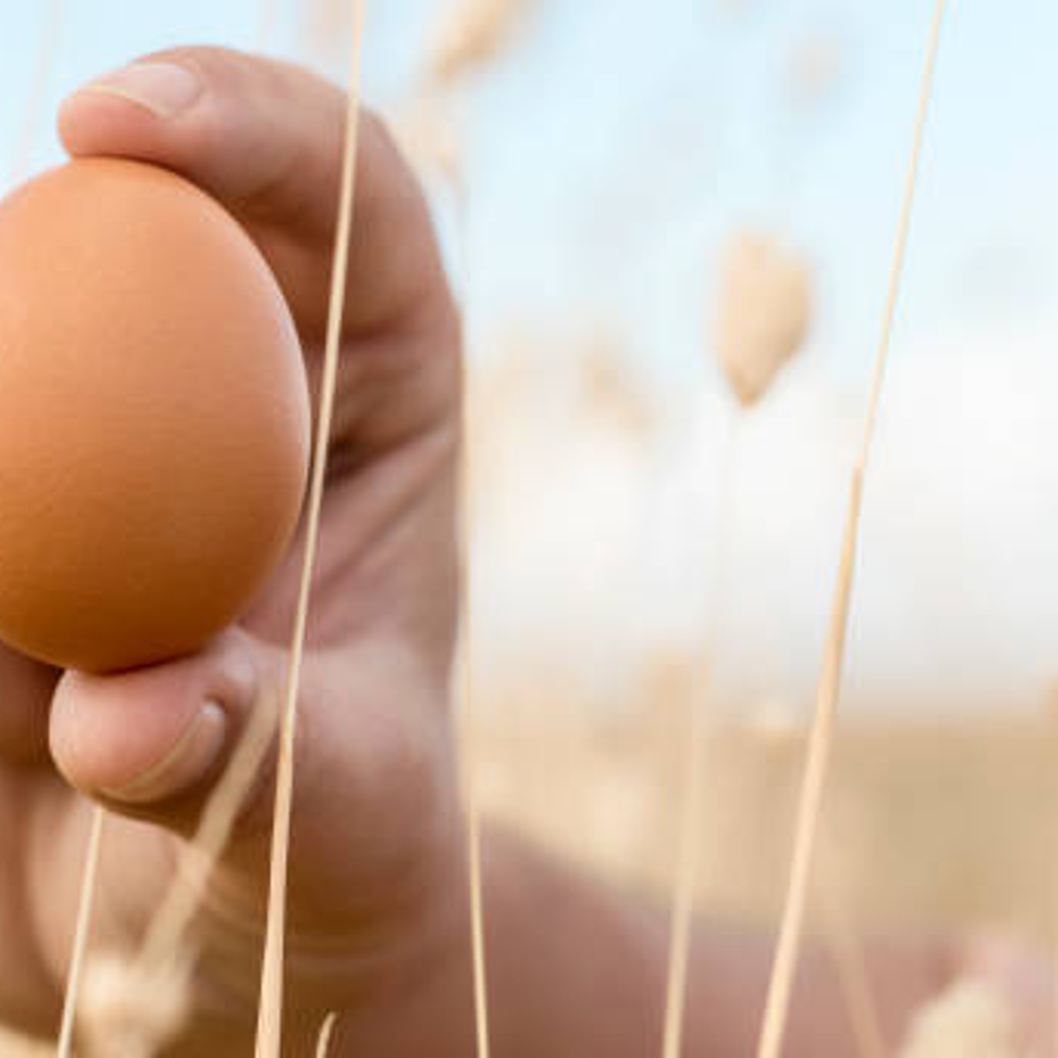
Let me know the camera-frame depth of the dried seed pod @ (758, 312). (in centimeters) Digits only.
30.9
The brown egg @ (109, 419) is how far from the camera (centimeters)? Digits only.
29.8
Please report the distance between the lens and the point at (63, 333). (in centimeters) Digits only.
29.8
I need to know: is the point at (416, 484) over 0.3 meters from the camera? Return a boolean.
True
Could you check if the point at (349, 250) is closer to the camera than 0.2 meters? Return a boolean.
False
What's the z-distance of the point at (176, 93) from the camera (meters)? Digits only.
0.325
